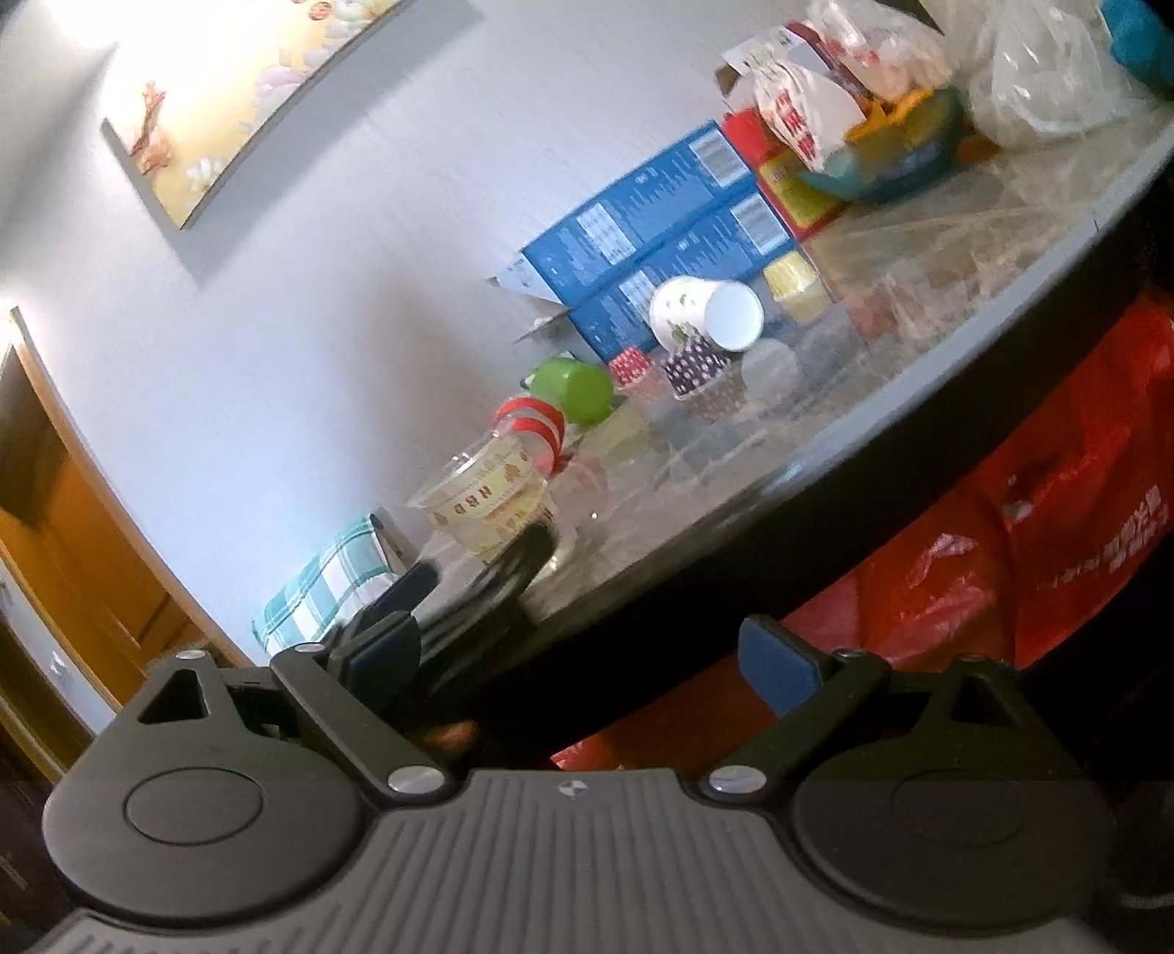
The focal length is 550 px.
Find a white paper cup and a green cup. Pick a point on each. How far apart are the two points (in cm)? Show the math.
White paper cup: pixel (727, 312), depth ≈ 35.8 cm
Green cup: pixel (580, 389), depth ≈ 49.6 cm
Difference in the image plane ≈ 10.7 cm
Depth difference = 49.6 - 35.8 = 13.8 cm
Distance = √(difference in the image plane² + depth difference²) = √(10.7² + 13.8²) = 17.5 cm
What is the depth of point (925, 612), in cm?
29.9
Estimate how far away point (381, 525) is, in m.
1.012
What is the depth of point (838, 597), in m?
0.314
